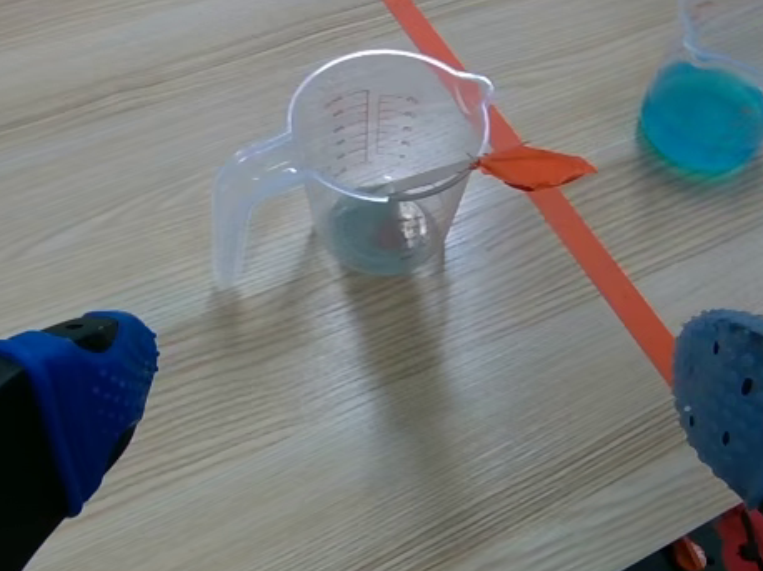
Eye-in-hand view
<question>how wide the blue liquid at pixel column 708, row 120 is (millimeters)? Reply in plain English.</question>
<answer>Something like 72 mm.</answer>
